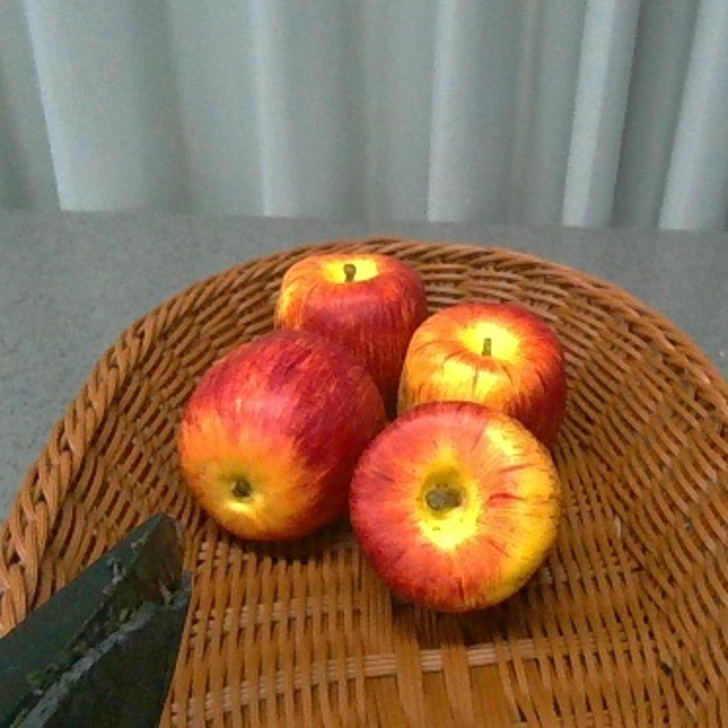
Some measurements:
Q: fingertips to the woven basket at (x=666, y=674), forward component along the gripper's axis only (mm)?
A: 86
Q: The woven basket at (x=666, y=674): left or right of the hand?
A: right
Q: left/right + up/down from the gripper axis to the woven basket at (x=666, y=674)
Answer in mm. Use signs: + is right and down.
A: (68, 141)
